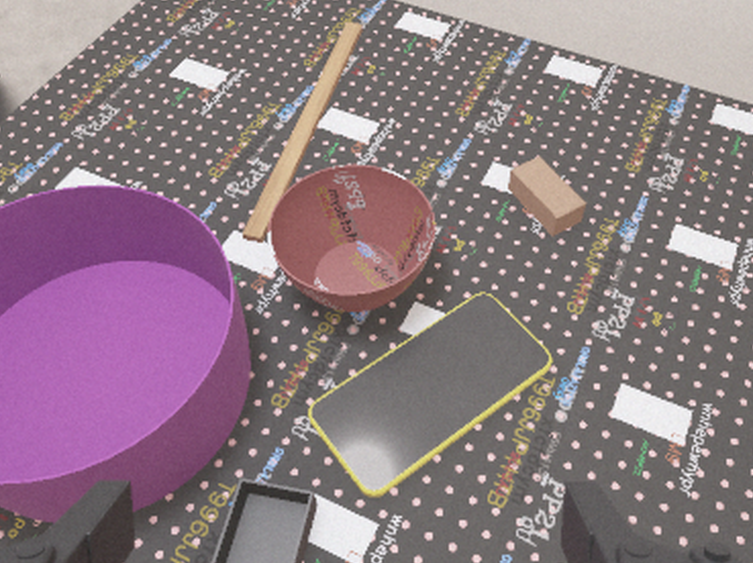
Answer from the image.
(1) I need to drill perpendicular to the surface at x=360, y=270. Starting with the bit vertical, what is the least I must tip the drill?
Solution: 0 deg
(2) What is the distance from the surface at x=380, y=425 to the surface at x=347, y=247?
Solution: 15 cm
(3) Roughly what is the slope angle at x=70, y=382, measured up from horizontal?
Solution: 0 deg
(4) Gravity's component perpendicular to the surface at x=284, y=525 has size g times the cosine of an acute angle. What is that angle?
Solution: 0 deg
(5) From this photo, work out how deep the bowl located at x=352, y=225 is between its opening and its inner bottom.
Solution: 6 cm
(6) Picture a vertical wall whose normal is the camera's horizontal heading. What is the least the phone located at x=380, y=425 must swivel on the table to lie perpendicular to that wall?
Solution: 57 deg
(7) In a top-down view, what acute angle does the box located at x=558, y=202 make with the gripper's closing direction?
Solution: 58 deg
